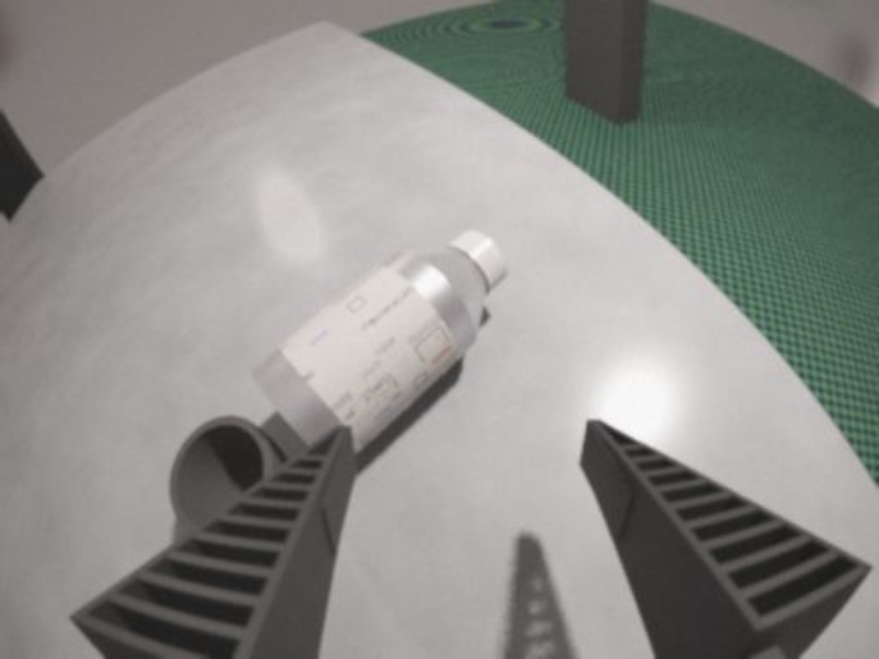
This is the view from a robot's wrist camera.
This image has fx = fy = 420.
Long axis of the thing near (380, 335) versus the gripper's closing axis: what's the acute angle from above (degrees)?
43 degrees.
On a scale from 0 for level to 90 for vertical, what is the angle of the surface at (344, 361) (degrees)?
28 degrees.
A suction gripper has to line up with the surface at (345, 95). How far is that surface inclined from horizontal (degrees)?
0 degrees.
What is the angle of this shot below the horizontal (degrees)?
53 degrees.
